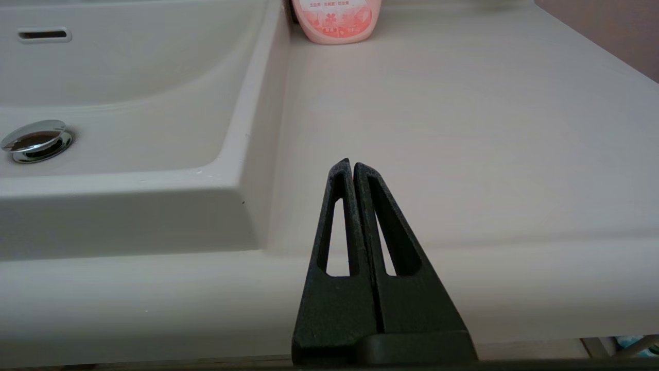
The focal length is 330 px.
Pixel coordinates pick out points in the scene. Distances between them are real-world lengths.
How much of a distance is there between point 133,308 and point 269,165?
0.12 meters

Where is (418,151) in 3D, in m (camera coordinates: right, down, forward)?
(0.072, -0.029, 0.271)

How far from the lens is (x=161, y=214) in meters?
0.18

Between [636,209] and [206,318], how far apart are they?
0.942ft

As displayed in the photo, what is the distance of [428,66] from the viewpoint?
362mm

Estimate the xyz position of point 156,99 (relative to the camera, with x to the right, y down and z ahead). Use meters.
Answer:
(-0.227, -0.115, 0.432)

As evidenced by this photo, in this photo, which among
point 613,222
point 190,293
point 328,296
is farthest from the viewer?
point 613,222

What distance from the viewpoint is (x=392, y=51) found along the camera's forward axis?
388mm

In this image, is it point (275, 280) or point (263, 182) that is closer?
point (275, 280)

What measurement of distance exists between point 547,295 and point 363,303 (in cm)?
16.7

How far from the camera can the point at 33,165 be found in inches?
14.44

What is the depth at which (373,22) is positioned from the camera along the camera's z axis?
399 mm

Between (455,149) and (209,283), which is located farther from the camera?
(455,149)

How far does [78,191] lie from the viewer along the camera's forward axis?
167 mm

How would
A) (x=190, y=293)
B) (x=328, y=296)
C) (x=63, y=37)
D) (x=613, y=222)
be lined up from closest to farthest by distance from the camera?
1. (x=328, y=296)
2. (x=190, y=293)
3. (x=613, y=222)
4. (x=63, y=37)

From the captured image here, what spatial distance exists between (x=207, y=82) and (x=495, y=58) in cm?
34.7

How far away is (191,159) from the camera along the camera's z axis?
33.4 cm

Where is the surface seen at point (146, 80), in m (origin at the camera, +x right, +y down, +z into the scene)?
(-0.238, -0.138, 0.426)

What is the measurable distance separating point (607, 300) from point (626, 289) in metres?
0.01

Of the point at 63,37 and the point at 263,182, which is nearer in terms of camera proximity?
the point at 263,182

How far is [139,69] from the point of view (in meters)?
0.42

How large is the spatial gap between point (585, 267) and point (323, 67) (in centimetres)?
30.0

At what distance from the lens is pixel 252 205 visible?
0.19 m
